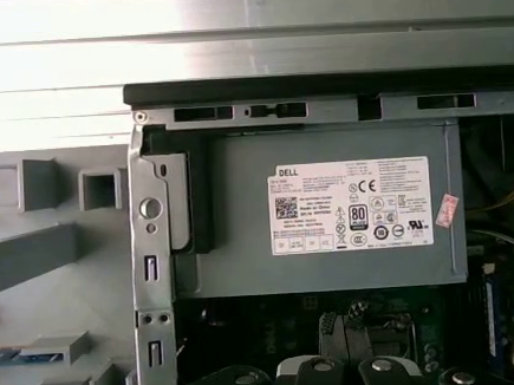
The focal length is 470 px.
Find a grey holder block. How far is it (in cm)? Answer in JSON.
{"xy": [36, 175], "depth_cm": 34.6}
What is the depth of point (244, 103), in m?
0.214
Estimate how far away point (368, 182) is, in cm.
22.4
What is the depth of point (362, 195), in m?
0.224
